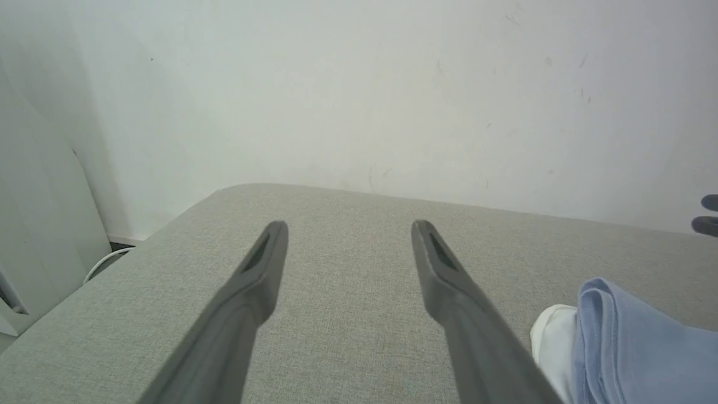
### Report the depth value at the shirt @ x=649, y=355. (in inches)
9.0

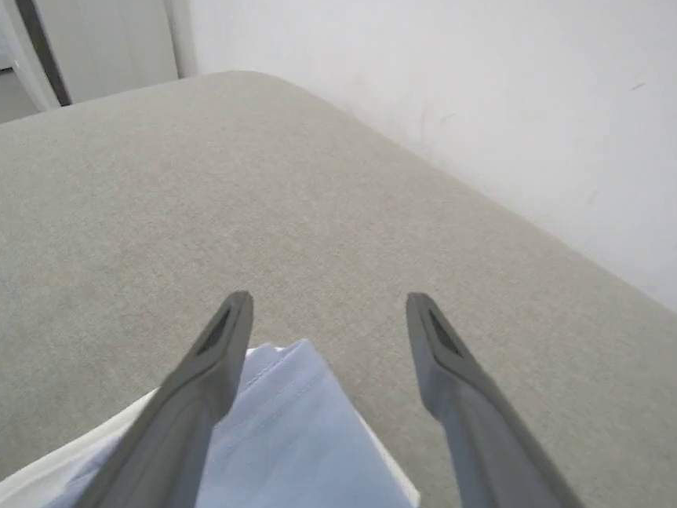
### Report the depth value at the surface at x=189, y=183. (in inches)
13.2

